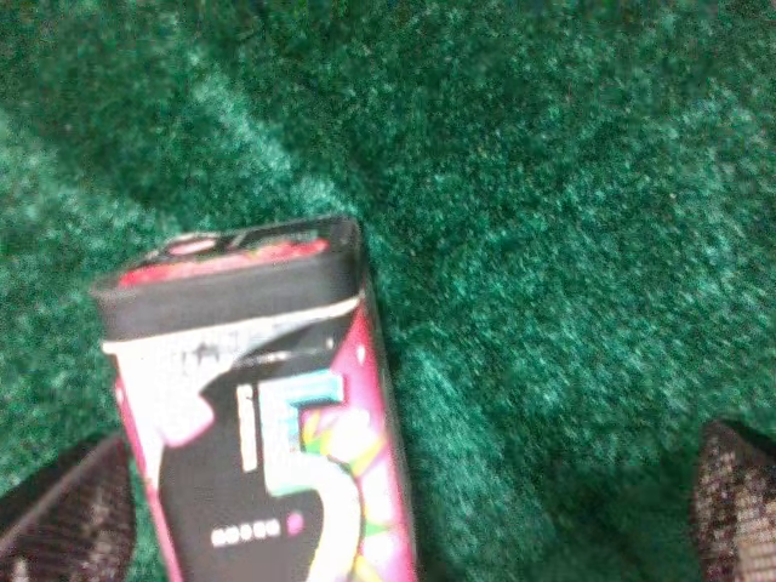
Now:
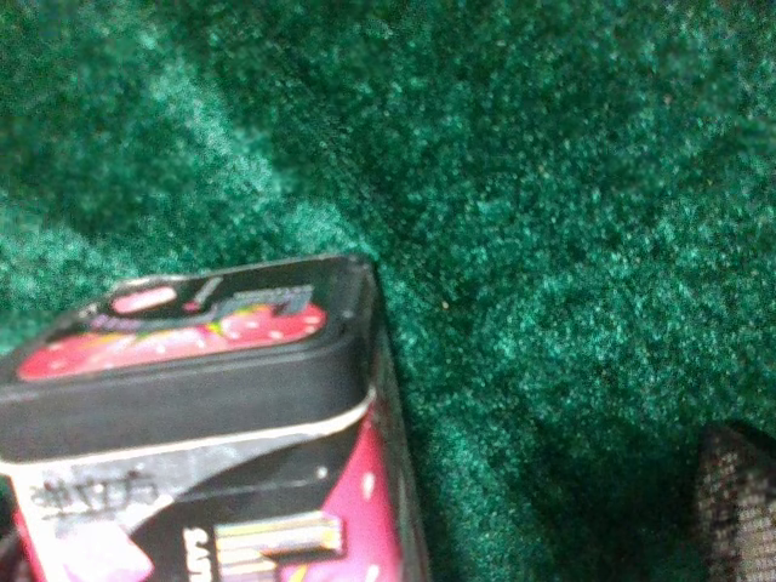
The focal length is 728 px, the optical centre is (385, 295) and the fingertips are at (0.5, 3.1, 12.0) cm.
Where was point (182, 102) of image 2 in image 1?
[217, 102]
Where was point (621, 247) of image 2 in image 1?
[540, 208]
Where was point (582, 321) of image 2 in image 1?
[515, 265]
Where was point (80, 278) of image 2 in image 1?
[137, 238]
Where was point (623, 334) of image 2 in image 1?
[545, 274]
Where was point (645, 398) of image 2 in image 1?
[564, 323]
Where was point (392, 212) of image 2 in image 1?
[372, 183]
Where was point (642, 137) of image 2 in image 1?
[550, 126]
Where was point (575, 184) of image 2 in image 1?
[505, 162]
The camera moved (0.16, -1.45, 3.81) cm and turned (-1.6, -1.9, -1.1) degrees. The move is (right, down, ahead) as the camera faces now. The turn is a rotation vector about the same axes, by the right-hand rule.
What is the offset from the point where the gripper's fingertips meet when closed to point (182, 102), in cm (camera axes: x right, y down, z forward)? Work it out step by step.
Same point in image 1: (217, 102)
Lens distortion: small
Corrected for the turn = (217, 102) rotated by (1.6, 1.9, 1.1) degrees = (245, 79)
Disparity in x = 245 - 182 = 63 px
Pixels from centre = 245 - 385 = -140 px
Depth = (focal length * move right - pixels from centre * move ahead) / disparity = (728 * 0.16 - (-140) * 3.81) / 63 = (116.48 - (-533.4)) / 63 = 649.88 / 63 = 10.3 cm
Right of the camera = (x - centre x) * depth / focal length = (182 - 385) * 10.3 / 728 = -2.9 cm
Down from the camera = (y - centre y) * depth / focal length = (102 - 295) * 10.3 / 728 = -2.7 cm
From the fingertips = (right, down, depth) - fingertips = (-2.9, -2.7, 10.3) - (0.5, 3.1, 12.0) = (-3.4, -5.8, -1.7) cm
Between the fingers? no
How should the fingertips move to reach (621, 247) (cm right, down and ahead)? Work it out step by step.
Same point in image 1: (540, 208)
Lens distortion: small
Corrected for the turn = (540, 208) rotated by (1.6, 1.9, 1.1) degrees = (568, 190)
Disparity in y = 190 - 247 = -57 px
Pixels from centre = 190 - 295 = -105 px
Depth = (focal length * move down - pixels from centre * move ahead) / disparity = (728 * (-1.45) - (-105) * 3.81) / (-57) = (-1055.6 - (-400.05)) / (-57) = -655.55 / (-57) = 11.5 cm
Right of the camera = (x - centre x) * depth / focal length = (621 - 385) * 11.5 / 728 = 3.7 cm
Down from the camera = (y - centre y) * depth / focal length = (247 - 295) * 11.5 / 728 = -0.8 cm
From the fingertips = (right, down, depth) - fingertips = (3.7, -0.8, 11.5) - (0.5, 3.1, 12.0) = (3.2, -3.9, -0.5) cm
Between the fingers? no
